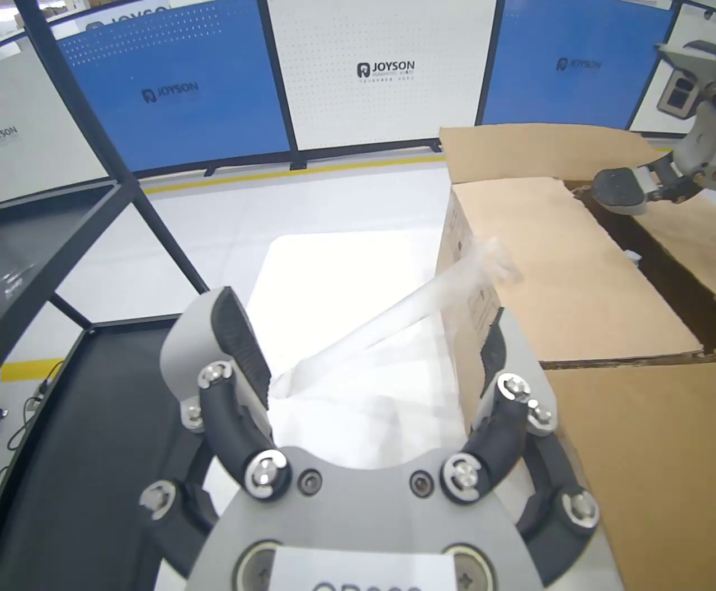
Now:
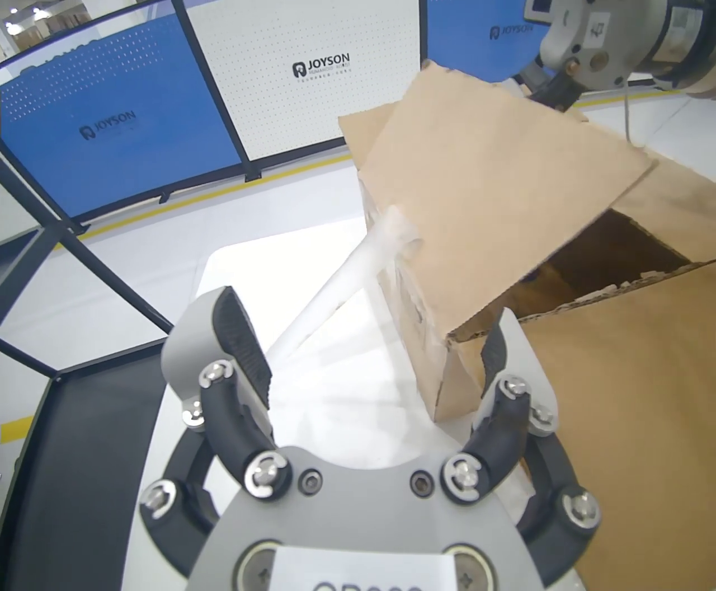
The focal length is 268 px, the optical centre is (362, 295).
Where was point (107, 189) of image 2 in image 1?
[157, 154]
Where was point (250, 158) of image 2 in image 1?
[300, 147]
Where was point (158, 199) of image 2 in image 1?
[203, 172]
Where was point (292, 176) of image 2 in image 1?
[336, 172]
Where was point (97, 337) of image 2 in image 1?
[125, 295]
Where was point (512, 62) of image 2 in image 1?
[574, 97]
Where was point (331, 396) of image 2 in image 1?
[390, 408]
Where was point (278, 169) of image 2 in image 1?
[323, 162]
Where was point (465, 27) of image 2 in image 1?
[534, 55]
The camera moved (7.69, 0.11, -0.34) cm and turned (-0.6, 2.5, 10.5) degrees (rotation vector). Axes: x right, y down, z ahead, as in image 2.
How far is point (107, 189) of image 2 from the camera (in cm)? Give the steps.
Same point in image 1: (157, 154)
Lens distortion: too large to triangulate
Estimated depth ~ 198.9 cm
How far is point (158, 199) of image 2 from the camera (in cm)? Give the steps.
Same point in image 1: (203, 172)
Lens distortion: too large to triangulate
Estimated depth ~ 219.1 cm
